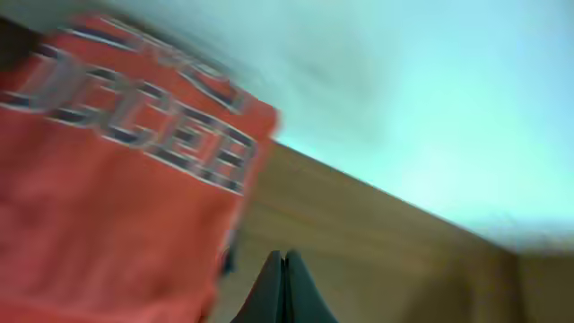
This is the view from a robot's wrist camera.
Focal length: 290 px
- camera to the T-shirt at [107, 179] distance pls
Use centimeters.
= 19.5
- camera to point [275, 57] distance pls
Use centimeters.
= 31.3
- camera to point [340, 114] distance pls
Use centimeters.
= 39.1
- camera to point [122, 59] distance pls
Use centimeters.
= 21.6
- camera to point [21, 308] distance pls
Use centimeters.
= 17.3
